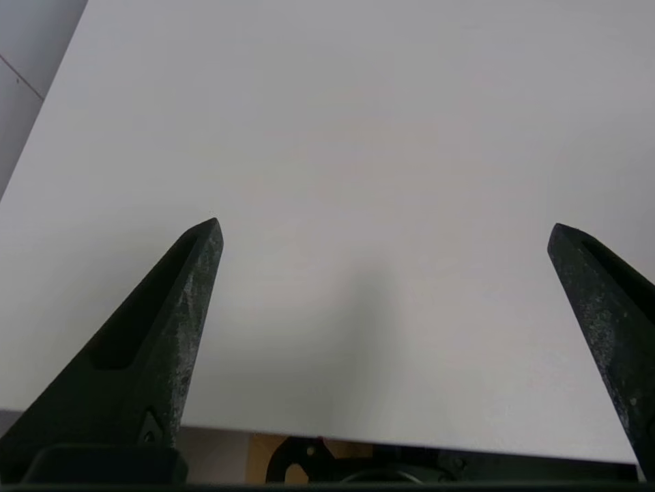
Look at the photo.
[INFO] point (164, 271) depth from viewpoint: 9.9 cm
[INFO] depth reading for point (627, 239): 22.1 cm
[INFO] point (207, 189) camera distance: 25.3 cm
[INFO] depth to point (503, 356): 20.3 cm
